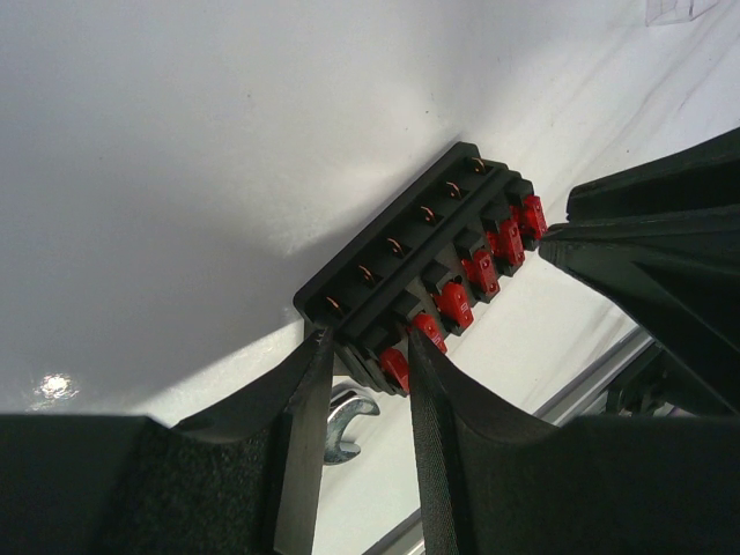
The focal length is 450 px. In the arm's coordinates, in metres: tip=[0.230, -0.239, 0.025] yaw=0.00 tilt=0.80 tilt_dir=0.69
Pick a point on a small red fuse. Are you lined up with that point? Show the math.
Small red fuse: pixel (507, 245)
Spot straight below the gripper: (351, 334)
Error right in the image ~ 0.058 m
Error up in the image ~ 0.022 m
Image right, in the arm's axes = (cos(yaw), sin(yaw)) = (cos(0.00), sin(0.00)) = (1.000, 0.000)
Image up, in the arm's axes = (-sin(yaw), cos(yaw)) = (0.000, 1.000)
Move = error right * image right + error up * image up = 0.058 * (1.000, 0.000) + 0.022 * (0.000, 1.000) = (0.058, 0.022) m
Goal = tip + move = (0.230, -0.239) + (0.058, 0.022) = (0.288, -0.217) m
Distance to move = sqrt(0.058**2 + 0.022**2) = 0.062 m
Lined up (within 0.02 m)? 0.062 >= 0.02, so no
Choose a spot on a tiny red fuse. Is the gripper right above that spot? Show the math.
Tiny red fuse: pixel (479, 268)
Spot straight below the gripper: (351, 334)
Error right in the image ~ 0.043 m
Error up in the image ~ 0.017 m
Image right, in the arm's axes = (cos(yaw), sin(yaw)) = (cos(0.00), sin(0.00)) = (1.000, 0.000)
Image up, in the arm's axes = (-sin(yaw), cos(yaw)) = (0.000, 1.000)
Move = error right * image right + error up * image up = 0.043 * (1.000, 0.000) + 0.017 * (0.000, 1.000) = (0.043, 0.017) m
Goal = tip + move = (0.230, -0.239) + (0.043, 0.017) = (0.273, -0.222) m
Distance to move = sqrt(0.043**2 + 0.017**2) = 0.046 m
Lined up (within 0.02 m)? 0.046 >= 0.02, so no
